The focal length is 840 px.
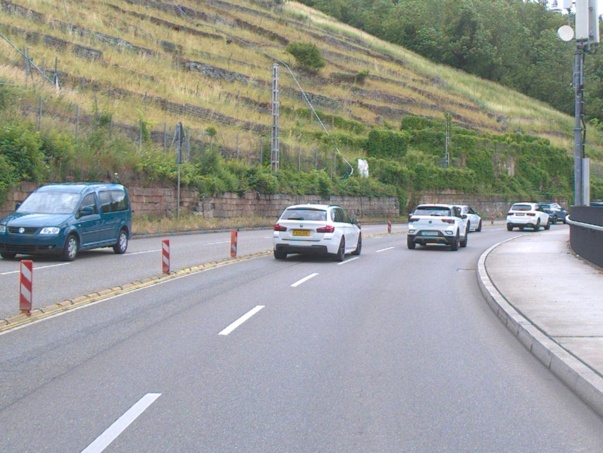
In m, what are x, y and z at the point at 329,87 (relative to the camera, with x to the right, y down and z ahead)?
(2.55, -11.97, 76.08)

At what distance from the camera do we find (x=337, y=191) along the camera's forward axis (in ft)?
176

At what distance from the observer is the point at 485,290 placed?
15.2 meters

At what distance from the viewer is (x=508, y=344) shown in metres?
9.60

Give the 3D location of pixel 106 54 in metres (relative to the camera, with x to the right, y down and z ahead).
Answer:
(-13.50, -11.34, 59.08)

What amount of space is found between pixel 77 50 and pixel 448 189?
32416mm

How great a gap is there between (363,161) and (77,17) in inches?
1068

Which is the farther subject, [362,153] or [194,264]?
[362,153]

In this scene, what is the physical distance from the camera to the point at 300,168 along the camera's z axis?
51.5 metres

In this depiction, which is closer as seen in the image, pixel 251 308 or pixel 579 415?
pixel 579 415

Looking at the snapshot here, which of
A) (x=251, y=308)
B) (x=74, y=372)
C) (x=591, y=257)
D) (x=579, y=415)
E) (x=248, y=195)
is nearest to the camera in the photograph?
(x=579, y=415)

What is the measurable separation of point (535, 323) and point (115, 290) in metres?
7.11

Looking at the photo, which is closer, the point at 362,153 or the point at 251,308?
the point at 251,308

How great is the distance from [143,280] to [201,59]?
5421cm

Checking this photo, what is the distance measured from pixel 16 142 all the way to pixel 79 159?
3.75 meters

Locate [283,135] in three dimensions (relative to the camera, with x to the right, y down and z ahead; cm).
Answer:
(-123, -587, 5746)

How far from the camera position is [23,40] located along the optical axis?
171 feet

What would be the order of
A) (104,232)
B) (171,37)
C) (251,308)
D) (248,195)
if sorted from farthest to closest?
(171,37) → (248,195) → (104,232) → (251,308)

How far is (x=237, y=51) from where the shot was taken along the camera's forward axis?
251 ft

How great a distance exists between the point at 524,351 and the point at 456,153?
225 feet

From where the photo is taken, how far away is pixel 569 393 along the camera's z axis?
7.16 m

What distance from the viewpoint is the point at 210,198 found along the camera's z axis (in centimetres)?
3906

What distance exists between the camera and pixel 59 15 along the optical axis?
212ft
